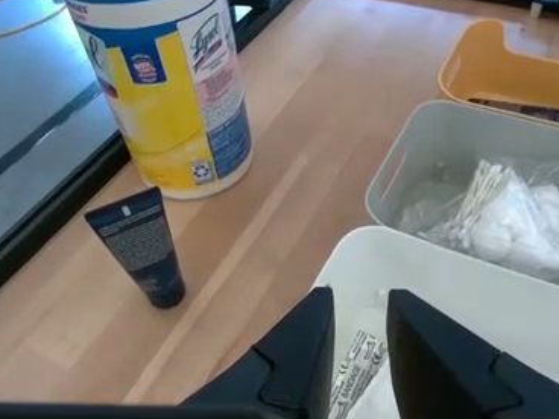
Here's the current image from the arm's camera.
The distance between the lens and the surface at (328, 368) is 0.085 metres.
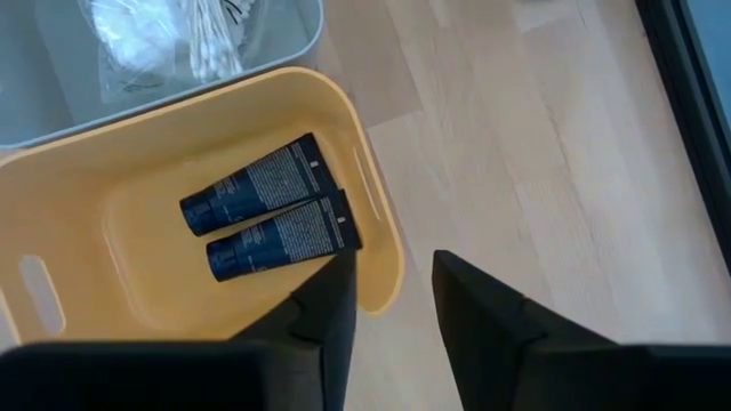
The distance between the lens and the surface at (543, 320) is 0.066 metres.
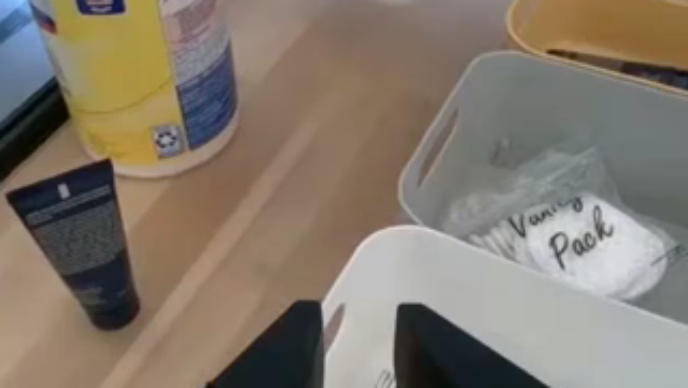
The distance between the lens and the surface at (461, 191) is 0.408 metres.
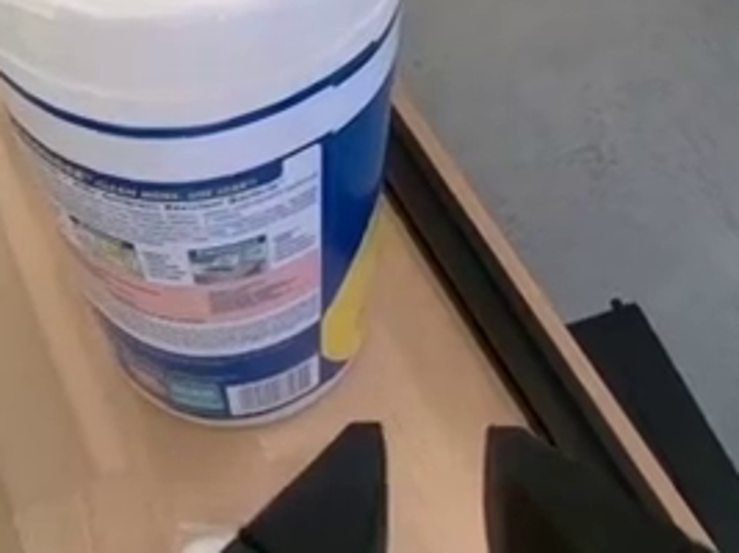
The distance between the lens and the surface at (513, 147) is 1.526 metres.
